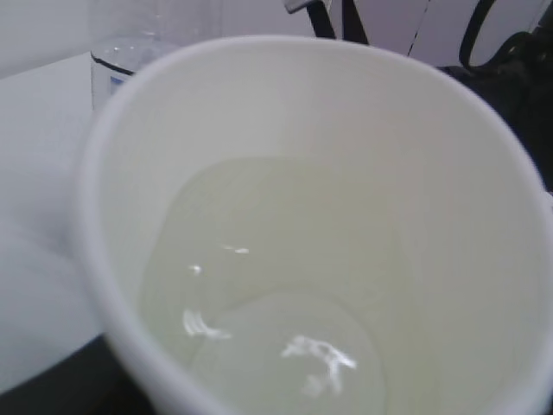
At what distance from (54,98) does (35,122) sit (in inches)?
2.01

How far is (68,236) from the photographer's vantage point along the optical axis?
0.280 m

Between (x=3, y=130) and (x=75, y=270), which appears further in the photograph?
(x=3, y=130)

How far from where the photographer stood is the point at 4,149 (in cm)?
33.9

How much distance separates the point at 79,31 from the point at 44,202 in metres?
0.302

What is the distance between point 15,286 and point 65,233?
49mm

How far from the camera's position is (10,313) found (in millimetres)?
225

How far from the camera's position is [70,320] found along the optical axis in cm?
23.0

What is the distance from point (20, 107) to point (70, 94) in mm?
56

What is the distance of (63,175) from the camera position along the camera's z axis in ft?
1.083

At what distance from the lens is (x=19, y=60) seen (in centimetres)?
44.8

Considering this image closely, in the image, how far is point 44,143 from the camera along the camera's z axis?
1.181 ft

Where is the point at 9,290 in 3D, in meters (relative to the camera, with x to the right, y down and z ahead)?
(-0.147, 0.054, 0.236)

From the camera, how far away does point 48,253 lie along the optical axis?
10.39 inches

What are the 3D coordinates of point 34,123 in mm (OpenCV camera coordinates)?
(-214, -62, 381)

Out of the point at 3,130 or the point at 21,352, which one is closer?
the point at 21,352

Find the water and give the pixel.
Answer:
(276, 295)
